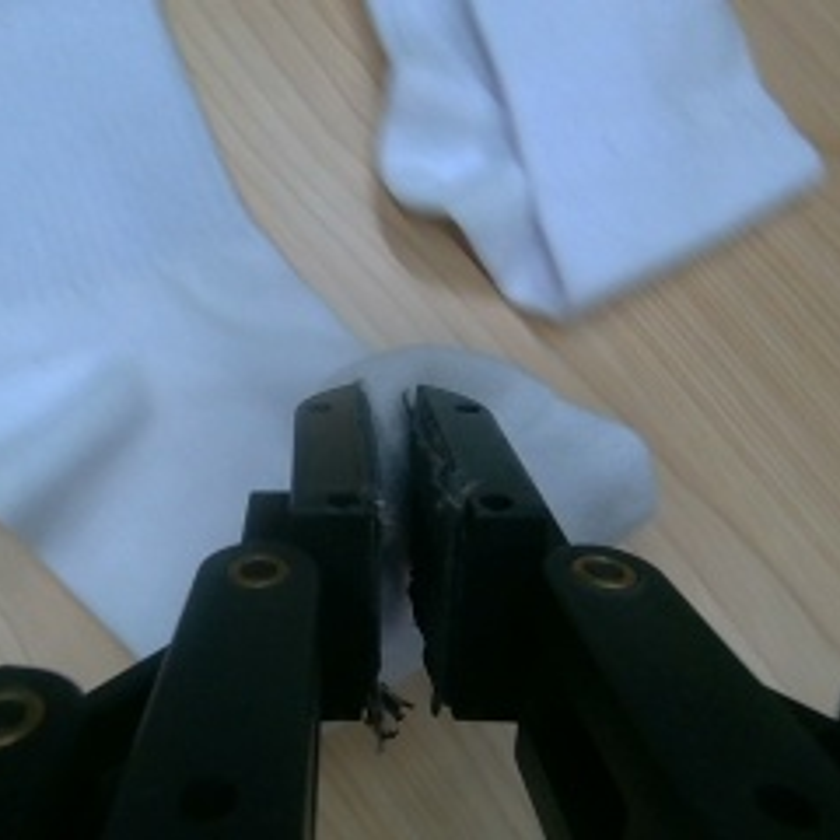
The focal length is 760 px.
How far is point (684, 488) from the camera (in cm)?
17.0
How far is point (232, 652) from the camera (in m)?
0.062
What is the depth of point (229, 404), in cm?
16.3
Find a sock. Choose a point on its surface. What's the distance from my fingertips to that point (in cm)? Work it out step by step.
Where the fingertips would meet: pixel (370, 463), depth ≈ 11.2 cm
Sock: pixel (593, 134), depth ≈ 17.5 cm
Ahead = object depth - fingertip depth = 17.5 - 11.2 = 6.3 cm
Right of the fingertips ≈ 5.7 cm
Down from the fingertips ≈ -7.2 cm
Total distance = √(ahead² + right² + down²) = √(6.3² + 5.7² + (-7.2)²) = 11.1 cm
